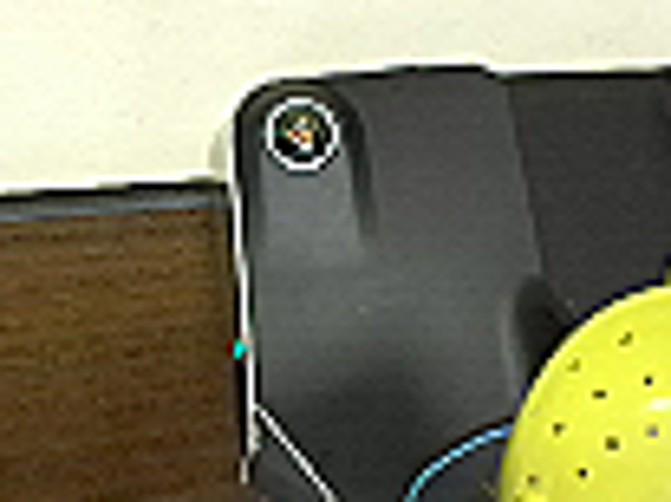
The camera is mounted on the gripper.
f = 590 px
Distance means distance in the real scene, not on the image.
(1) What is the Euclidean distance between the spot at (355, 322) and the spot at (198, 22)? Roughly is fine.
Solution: 498 millimeters
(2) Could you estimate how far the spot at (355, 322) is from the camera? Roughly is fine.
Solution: 432 millimeters
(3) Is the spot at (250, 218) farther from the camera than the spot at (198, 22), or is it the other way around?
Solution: the spot at (198, 22)
